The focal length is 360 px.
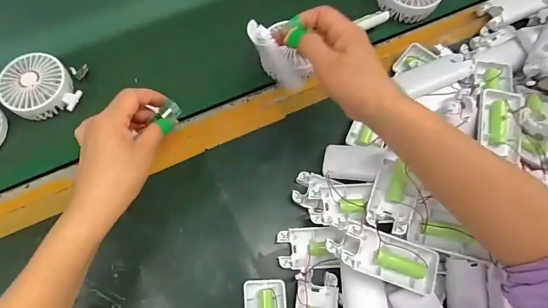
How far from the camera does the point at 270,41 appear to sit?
37.4 centimetres

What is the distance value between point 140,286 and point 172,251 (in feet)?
0.17

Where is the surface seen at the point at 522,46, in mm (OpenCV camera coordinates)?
(314, -138, 497)

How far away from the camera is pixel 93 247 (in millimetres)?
293

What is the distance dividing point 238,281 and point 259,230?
0.06m

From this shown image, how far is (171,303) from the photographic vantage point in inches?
16.13

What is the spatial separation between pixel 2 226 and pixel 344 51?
435mm

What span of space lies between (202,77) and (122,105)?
24.9cm

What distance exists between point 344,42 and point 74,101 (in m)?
0.35

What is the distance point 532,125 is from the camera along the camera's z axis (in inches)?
16.37

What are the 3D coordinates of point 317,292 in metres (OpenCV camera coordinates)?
(0.046, 0.155, 0.417)

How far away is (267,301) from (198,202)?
138 mm

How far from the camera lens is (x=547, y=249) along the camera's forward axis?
0.30 m

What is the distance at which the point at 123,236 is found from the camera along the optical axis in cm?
41.8

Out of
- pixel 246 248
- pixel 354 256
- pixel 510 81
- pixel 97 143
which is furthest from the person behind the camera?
pixel 510 81

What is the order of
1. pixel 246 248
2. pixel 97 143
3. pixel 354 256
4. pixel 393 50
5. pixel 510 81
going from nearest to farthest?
1. pixel 97 143
2. pixel 354 256
3. pixel 246 248
4. pixel 510 81
5. pixel 393 50

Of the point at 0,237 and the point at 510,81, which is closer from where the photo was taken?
the point at 0,237

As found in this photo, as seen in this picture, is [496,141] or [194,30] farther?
[194,30]

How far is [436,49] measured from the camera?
51.1cm

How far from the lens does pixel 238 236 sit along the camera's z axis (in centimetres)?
43.0

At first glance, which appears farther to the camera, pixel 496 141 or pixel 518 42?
pixel 518 42

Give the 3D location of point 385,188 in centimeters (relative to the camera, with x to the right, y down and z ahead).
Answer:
(12.1, 3.8, 42.0)

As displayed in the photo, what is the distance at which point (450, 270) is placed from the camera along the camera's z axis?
408 mm
